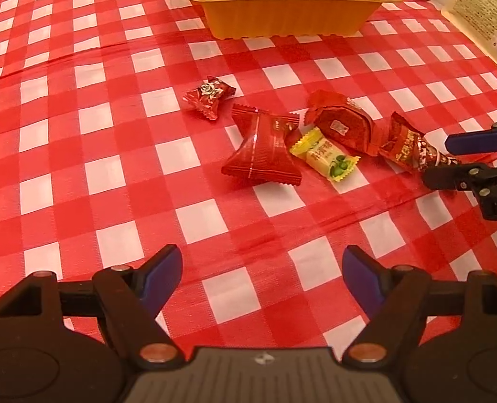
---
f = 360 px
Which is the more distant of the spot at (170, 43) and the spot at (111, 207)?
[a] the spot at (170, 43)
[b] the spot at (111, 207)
a
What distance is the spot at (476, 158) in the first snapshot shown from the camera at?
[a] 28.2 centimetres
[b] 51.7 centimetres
a
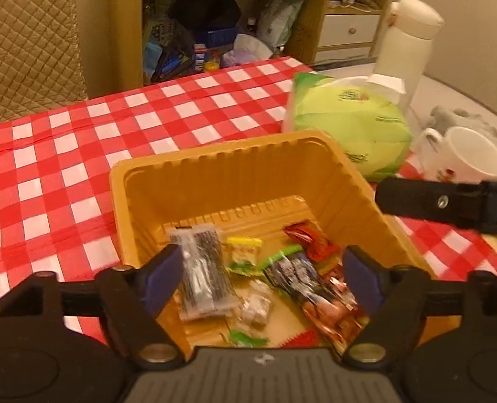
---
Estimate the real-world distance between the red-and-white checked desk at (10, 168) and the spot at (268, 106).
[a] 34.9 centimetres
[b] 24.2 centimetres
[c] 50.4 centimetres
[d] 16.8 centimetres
a
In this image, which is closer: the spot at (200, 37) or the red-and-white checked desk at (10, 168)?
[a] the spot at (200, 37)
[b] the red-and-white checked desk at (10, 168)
b
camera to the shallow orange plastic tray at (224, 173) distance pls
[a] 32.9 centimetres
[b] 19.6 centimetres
a
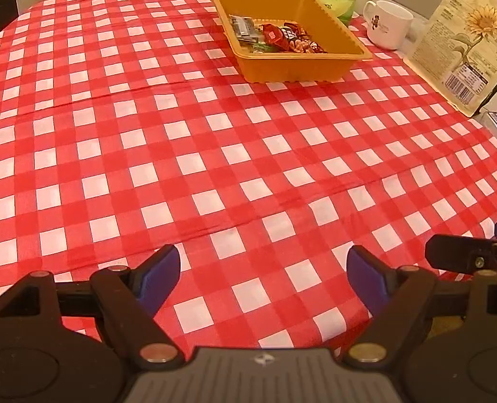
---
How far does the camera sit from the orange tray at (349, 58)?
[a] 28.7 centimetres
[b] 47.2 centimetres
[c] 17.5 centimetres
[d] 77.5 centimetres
b
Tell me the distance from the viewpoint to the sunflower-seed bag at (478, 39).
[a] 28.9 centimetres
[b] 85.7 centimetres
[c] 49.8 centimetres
c
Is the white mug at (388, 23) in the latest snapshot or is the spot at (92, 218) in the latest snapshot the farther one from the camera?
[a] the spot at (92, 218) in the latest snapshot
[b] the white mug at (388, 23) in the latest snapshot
b
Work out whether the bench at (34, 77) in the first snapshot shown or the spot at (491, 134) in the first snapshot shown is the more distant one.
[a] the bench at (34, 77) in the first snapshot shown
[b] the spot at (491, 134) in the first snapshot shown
a
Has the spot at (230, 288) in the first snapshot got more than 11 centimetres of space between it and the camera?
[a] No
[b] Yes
b
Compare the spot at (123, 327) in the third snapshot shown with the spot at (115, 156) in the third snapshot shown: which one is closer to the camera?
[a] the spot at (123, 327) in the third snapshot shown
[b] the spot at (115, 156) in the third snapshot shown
a
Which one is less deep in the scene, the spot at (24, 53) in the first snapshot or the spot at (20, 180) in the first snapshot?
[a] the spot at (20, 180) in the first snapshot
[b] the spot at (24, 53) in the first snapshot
a
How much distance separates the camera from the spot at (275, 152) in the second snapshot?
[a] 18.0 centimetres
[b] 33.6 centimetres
b
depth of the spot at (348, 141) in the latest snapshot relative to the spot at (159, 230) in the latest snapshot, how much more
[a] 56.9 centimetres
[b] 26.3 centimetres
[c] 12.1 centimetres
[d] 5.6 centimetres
c
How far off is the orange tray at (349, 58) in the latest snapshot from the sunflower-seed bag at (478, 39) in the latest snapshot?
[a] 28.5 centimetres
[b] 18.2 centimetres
a
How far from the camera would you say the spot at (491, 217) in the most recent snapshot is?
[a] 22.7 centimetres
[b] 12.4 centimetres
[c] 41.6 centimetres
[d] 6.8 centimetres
c
